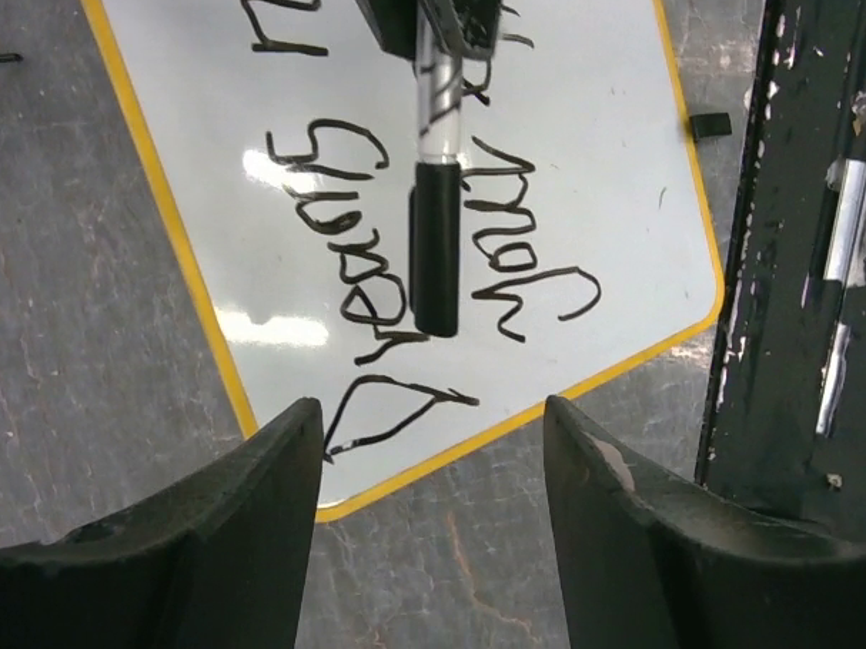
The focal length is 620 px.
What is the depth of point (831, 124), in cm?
35.1
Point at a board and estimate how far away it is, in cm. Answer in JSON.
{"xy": [267, 100], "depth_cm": 23.9}
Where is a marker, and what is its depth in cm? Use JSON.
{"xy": [440, 66], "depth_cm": 12.9}
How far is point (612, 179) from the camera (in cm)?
32.0
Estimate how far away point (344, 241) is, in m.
0.254
